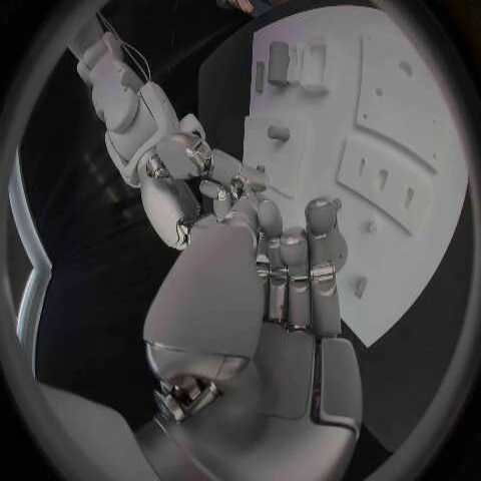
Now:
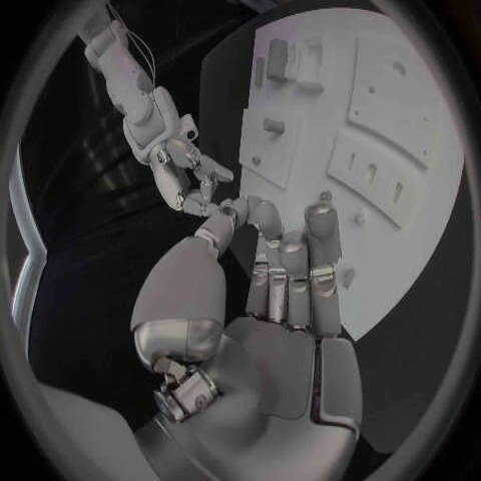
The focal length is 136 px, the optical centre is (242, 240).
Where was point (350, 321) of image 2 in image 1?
[361, 329]
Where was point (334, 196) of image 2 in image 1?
[344, 204]
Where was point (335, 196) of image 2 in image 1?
[345, 204]
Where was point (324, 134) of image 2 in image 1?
[331, 139]
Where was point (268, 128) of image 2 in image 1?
[272, 136]
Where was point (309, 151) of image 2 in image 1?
[316, 158]
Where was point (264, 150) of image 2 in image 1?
[268, 159]
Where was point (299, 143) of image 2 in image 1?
[305, 150]
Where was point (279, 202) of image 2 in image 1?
[286, 212]
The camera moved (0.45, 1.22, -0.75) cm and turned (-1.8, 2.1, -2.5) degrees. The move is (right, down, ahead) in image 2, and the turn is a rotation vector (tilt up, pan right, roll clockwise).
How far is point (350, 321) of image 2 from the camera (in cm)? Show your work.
In image 1: (361, 329)
Lens distortion: too large to triangulate
Depth ≈ 17.7 cm
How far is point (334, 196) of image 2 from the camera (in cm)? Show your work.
In image 1: (344, 204)
Lens distortion: too large to triangulate
Depth ≈ 16.8 cm
